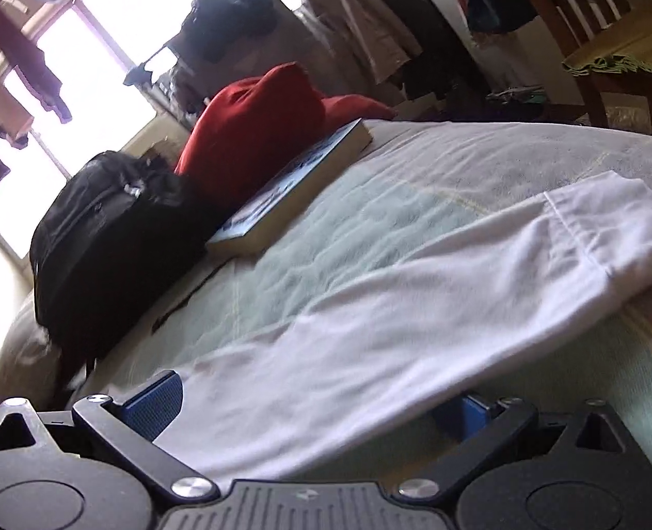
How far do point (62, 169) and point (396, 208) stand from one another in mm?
2629

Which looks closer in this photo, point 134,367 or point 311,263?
point 311,263

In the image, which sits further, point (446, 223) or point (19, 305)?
point (19, 305)

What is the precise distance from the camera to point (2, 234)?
2.10 metres

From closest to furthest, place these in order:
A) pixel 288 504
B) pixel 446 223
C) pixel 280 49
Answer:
1. pixel 288 504
2. pixel 446 223
3. pixel 280 49

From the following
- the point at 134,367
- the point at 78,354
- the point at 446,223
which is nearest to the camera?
the point at 446,223

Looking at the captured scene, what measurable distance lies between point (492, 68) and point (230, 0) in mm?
1190

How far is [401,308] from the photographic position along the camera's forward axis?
18.2cm

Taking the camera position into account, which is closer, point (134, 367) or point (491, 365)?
point (491, 365)

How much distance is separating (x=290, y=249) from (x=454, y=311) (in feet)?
0.73

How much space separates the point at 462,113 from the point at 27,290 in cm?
301.9

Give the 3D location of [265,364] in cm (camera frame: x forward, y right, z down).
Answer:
(21.9, -3.6, 5.8)

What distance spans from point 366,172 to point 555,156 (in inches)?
8.96

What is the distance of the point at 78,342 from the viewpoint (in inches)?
20.38

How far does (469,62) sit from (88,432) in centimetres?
185.1

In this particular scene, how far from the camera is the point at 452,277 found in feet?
0.58

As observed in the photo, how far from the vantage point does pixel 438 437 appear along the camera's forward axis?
0.380ft

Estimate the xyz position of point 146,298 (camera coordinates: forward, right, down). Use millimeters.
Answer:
(562, -285, 51)

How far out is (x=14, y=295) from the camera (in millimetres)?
2009

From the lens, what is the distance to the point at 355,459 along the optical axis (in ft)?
0.42

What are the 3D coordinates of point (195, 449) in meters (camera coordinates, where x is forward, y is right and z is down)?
(0.187, -0.072, 0.102)

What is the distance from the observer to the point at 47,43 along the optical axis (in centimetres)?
179.6

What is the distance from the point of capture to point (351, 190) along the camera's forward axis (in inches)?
15.14
